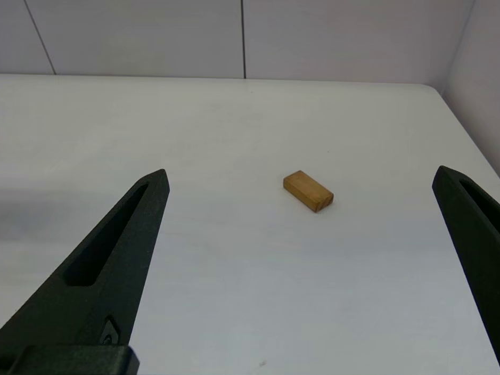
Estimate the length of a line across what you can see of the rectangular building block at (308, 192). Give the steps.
True size: about 6.6 cm
Endpoints: (287, 176), (327, 206)
Size in pixels = sqrt((327 - 287)^2 + (206 - 176)^2) = 50 px
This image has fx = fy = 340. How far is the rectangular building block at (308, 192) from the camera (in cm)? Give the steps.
Depth = focal length * true size / size in pixels = 340 * 6.6 / 50 = 44.9 cm
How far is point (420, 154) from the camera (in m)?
0.531
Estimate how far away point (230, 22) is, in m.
0.641
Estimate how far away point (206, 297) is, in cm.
34.2
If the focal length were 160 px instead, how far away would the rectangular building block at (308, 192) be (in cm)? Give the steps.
Depth = focal length * true size / size in pixels = 160 * 6.6 / 50 = 21.1 cm
